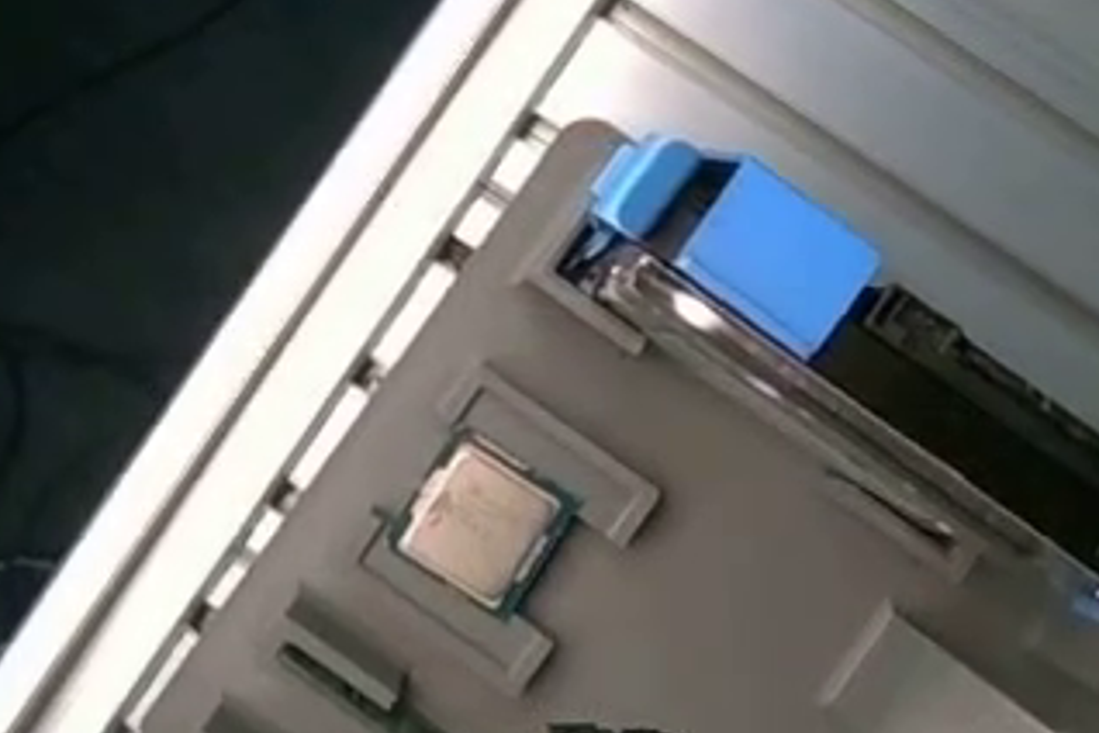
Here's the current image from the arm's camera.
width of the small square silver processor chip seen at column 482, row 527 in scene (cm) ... 3.6
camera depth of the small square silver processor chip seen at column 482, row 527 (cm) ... 35.0
